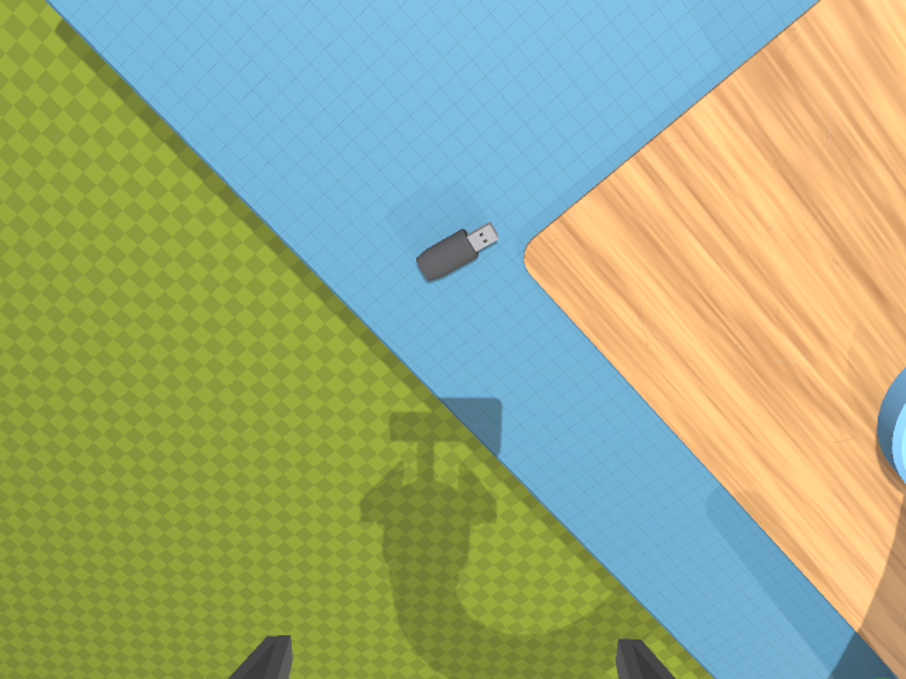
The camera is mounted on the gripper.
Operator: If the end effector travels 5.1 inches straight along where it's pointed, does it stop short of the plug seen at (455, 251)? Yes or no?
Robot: Yes.
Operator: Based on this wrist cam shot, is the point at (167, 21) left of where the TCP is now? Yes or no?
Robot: Yes.
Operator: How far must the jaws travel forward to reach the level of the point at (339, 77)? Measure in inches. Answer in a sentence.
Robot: Only counting the approach direction, the point at (339, 77) is forward of the fingertip plane by 10.9 inches.
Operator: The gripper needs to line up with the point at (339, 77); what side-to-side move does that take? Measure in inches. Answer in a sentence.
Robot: Measured left/right from the fingertips, the point at (339, 77) sits 2.0 inches left.
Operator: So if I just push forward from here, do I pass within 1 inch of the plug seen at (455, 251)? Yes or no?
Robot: Yes.
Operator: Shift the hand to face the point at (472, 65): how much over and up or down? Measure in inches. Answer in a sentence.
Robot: Centering the claw on the point at (472, 65) means moving it 0.2 inches right and 2.6 inches up.
